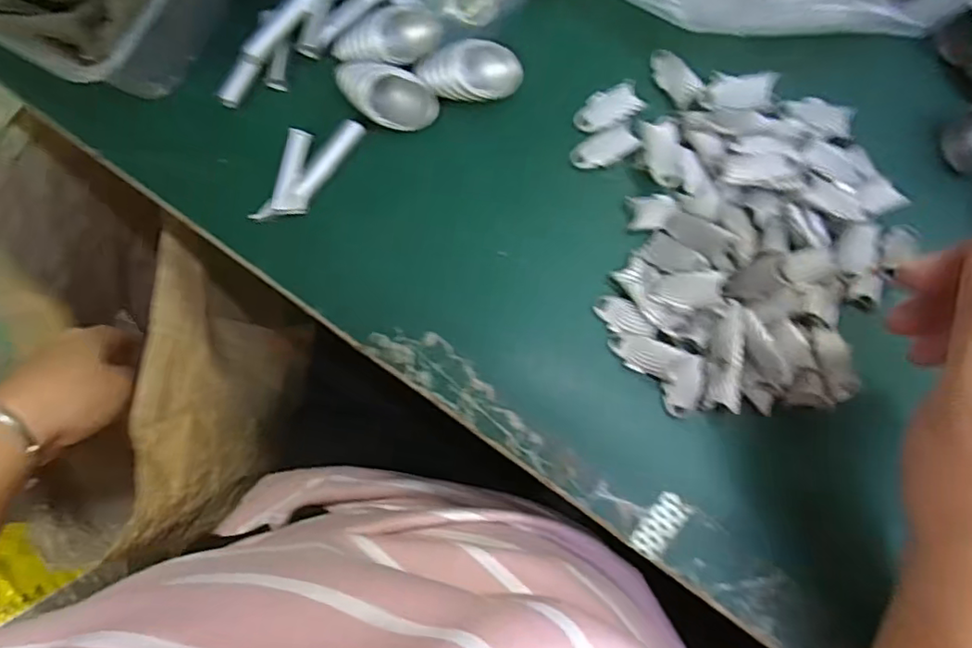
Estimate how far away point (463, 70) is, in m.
0.261
